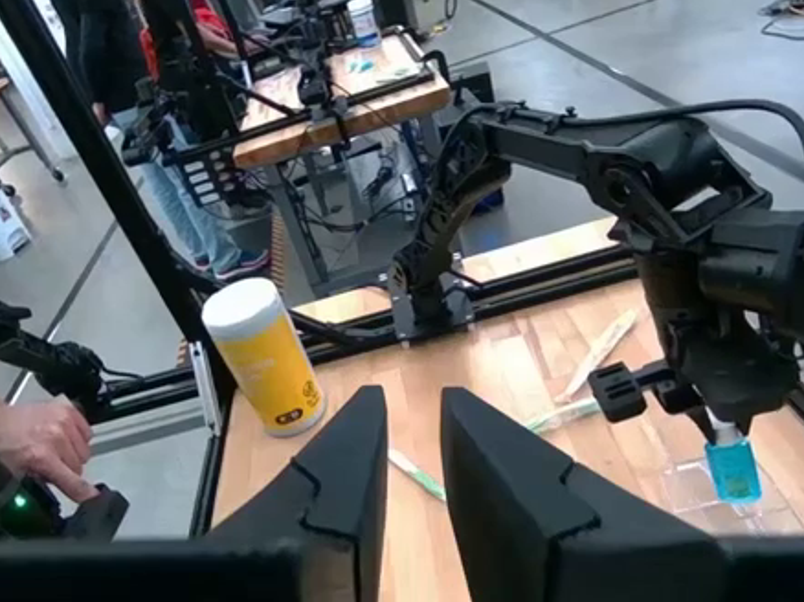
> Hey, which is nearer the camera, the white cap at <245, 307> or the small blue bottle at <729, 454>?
the small blue bottle
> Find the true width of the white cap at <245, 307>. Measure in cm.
10.2cm
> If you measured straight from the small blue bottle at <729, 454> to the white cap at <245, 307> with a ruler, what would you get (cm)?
55.7cm
